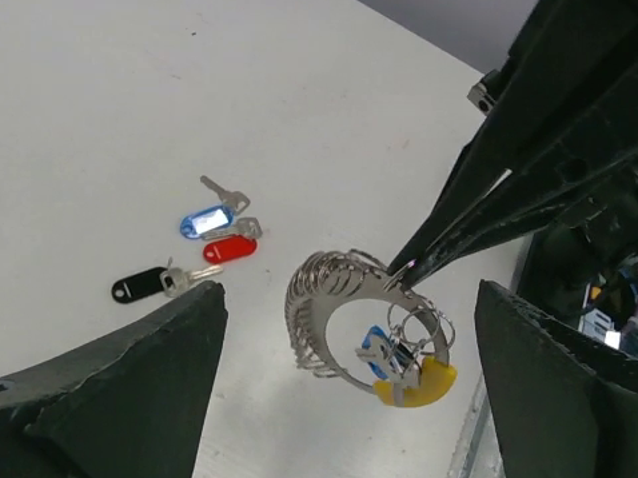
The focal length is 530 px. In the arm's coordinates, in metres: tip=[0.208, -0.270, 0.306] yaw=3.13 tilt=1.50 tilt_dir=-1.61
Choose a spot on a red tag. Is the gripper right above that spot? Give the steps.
Red tag: at (231, 249)
Going straight down, the gripper lands at: (237, 474)
Error right in the image ≈ -0.030 m
Error up in the image ≈ 0.182 m
Image right, in the arm's axes = (cos(yaw), sin(yaw)) = (cos(3.13), sin(3.13)) = (-1.000, 0.012)
Image up, in the arm's axes = (-sin(yaw), cos(yaw)) = (-0.012, -1.000)
Move = error right · image right + error up · image up = -0.030 · (-1.000, 0.012) + 0.182 · (-0.012, -1.000) = (0.028, -0.182) m
Target = tip + move = (0.208, -0.270) + (0.028, -0.182) = (0.236, -0.452) m
Distance to move = √(0.028² + (-0.182)²) = 0.184 m
Lined up (within 0.02 m)? 0.184 ≥ 0.02, so no
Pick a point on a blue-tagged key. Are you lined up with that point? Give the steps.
Blue-tagged key: at (219, 216)
Going straight down, the gripper lands at: (237, 474)
Error right in the image ≈ -0.045 m
Error up in the image ≈ 0.212 m
Image right, in the arm's axes = (cos(yaw), sin(yaw)) = (cos(3.13), sin(3.13)) = (-1.000, 0.012)
Image up, in the arm's axes = (-sin(yaw), cos(yaw)) = (-0.012, -1.000)
Move = error right · image right + error up · image up = -0.045 · (-1.000, 0.012) + 0.212 · (-0.012, -1.000) = (0.042, -0.213) m
Target = tip + move = (0.208, -0.270) + (0.042, -0.213) = (0.250, -0.483) m
Distance to move = √(0.042² + (-0.213)²) = 0.217 m
Lined up (within 0.02 m)? 0.217 ≥ 0.02, so no
